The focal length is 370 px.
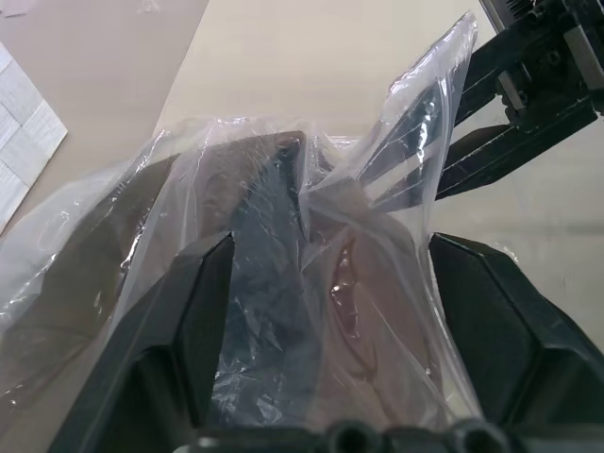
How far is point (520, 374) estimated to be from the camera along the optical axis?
0.064 m

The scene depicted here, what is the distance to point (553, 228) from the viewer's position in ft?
0.689

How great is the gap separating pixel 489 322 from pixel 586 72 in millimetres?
86

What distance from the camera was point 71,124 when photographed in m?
0.299

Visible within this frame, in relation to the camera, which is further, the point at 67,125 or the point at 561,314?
the point at 67,125

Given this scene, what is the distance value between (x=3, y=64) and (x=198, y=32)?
0.600 ft

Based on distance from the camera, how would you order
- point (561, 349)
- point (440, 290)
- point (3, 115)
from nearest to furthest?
point (561, 349) < point (440, 290) < point (3, 115)

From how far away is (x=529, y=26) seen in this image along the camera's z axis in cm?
11.1

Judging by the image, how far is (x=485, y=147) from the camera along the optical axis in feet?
0.381

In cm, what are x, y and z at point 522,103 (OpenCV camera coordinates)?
(7.0, -4.0, 11.7)

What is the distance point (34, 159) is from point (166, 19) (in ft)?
0.725

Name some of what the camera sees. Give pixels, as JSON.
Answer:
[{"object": "bagged cap", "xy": [274, 235]}]

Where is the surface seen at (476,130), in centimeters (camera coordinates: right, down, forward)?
(5.9, -3.3, 12.5)

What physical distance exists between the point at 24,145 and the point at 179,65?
150 mm

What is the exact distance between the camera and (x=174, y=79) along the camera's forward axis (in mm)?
327

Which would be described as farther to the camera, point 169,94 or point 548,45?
point 169,94

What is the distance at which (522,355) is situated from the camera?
2.51 inches

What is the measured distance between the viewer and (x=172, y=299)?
0.217 feet
